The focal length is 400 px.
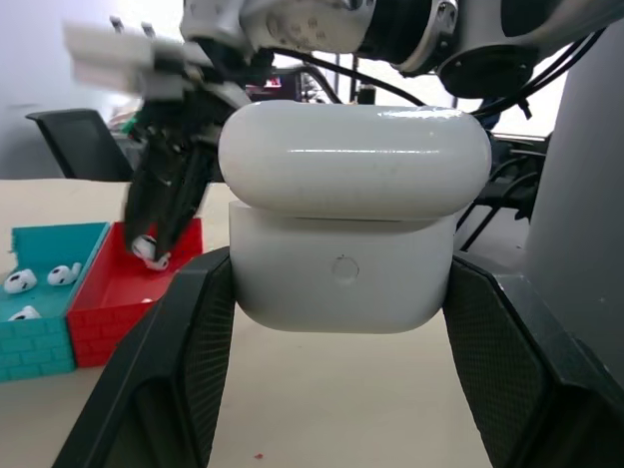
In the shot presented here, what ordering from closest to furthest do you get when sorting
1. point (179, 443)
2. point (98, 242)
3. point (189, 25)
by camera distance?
point (179, 443)
point (189, 25)
point (98, 242)

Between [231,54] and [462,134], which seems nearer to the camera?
[462,134]

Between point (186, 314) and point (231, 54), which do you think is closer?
point (186, 314)

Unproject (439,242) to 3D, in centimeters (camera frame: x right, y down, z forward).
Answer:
(2.7, 0.2, 8.5)

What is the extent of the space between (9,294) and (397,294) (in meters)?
0.38

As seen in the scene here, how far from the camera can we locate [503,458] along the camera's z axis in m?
0.07

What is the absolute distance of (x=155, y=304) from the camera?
71 mm

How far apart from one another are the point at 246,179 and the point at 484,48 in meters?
0.25

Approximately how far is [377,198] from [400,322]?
0.101 feet

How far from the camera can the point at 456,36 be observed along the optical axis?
10.49 inches

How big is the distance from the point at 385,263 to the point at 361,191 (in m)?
0.02

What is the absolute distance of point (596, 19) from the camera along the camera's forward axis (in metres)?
0.23

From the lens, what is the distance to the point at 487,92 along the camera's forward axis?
289mm

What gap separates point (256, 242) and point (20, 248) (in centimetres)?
38.1

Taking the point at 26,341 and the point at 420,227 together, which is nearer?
the point at 420,227

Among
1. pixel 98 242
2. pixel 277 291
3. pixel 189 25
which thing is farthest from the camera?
pixel 98 242

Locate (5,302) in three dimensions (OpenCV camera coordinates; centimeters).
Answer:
(-25.8, 5.8, 32.3)

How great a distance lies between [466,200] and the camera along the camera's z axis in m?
0.08

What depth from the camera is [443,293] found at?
0.09 meters

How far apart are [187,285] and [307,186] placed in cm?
3.0

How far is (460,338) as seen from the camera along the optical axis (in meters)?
0.09

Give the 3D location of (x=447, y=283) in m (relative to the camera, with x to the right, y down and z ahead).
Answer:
(0.032, 0.012, 0.092)

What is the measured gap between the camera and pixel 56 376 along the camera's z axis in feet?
0.85
